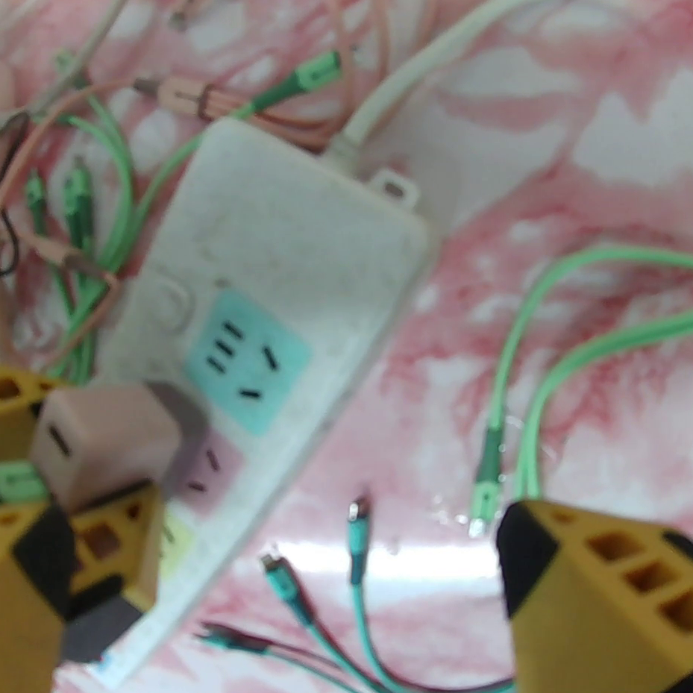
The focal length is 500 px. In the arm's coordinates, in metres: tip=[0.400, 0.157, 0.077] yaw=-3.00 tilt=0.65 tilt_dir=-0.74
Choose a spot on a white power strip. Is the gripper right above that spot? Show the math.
White power strip: at (280, 271)
Where the gripper would land: (393, 449)
Offset right in the image ≈ -0.024 m
Offset up in the image ≈ 0.058 m
Image right, in the arm's axes = (cos(yaw), sin(yaw)) = (cos(-3.00), sin(-3.00)) = (-0.990, -0.141)
Image up, in the arm's axes = (-sin(yaw), cos(yaw)) = (0.141, -0.990)
Move = offset right × image right + offset up × image up = -0.024 × (-0.990, -0.141) + 0.058 × (0.141, -0.990) = (0.032, -0.054) m
Target = tip + move = (0.400, 0.157) + (0.032, -0.054) = (0.432, 0.103) m
Length of the move = √(0.032² + (-0.054)²) = 0.063 m
Lined up (within 0.02 m)? 0.063 ≥ 0.02, so no
